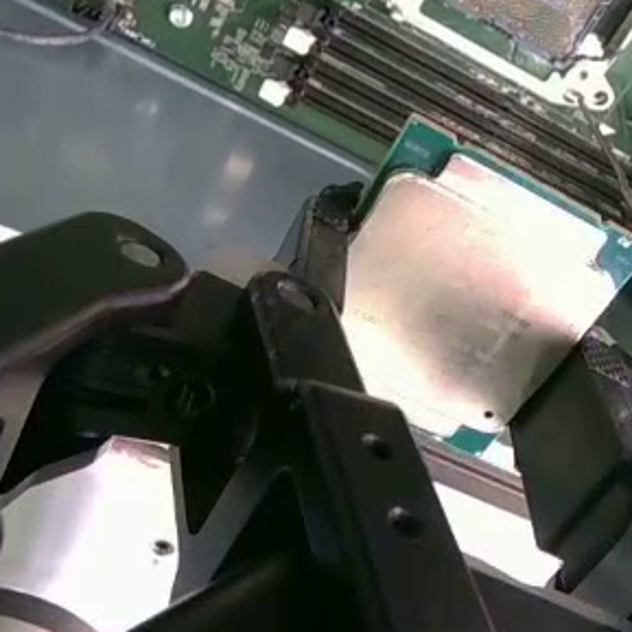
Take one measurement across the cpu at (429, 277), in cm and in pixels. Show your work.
True span ≈ 4.3 cm
Edges: (350, 233), (564, 351)
Span in the image = sqrt((564 - 350)^2 + (351 - 233)^2) = 244 px
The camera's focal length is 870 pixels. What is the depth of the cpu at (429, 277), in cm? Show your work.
Distance from the camera = focal length * true span / span in the image = 870 * 4.3 / 244 = 15.3 cm
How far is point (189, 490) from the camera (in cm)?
11.0
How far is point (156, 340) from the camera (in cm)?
10.4
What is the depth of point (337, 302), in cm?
12.8
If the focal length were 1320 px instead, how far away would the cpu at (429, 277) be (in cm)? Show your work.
Distance from the camera = focal length * true span / span in the image = 1320 * 4.3 / 244 = 23.3 cm
